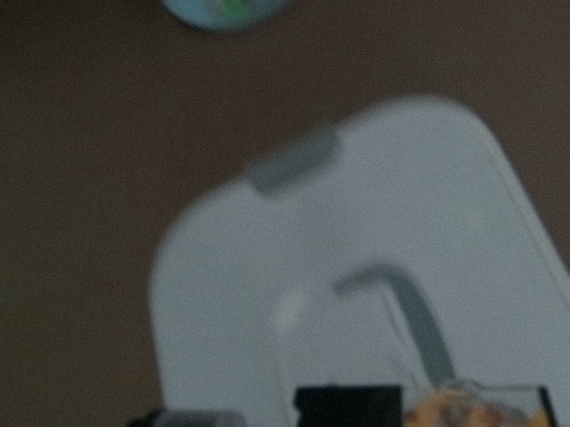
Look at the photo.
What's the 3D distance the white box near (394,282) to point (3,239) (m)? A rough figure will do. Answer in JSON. {"value_m": 0.52}
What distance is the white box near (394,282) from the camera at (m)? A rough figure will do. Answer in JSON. {"value_m": 0.48}
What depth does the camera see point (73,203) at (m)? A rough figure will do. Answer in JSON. {"value_m": 0.86}
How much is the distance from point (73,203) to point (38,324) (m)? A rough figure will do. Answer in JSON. {"value_m": 0.12}
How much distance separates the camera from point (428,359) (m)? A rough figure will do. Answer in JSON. {"value_m": 0.45}
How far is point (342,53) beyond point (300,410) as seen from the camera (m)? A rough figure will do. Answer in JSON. {"value_m": 0.65}
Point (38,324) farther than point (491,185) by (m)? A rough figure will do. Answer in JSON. {"value_m": 0.33}
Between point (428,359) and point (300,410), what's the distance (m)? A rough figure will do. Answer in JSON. {"value_m": 0.32}
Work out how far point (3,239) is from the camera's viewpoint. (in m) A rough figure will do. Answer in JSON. {"value_m": 0.88}
